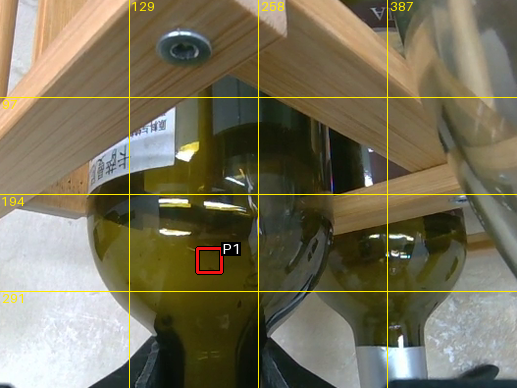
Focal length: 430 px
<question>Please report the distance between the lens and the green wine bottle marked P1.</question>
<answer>approximately 4 inches</answer>
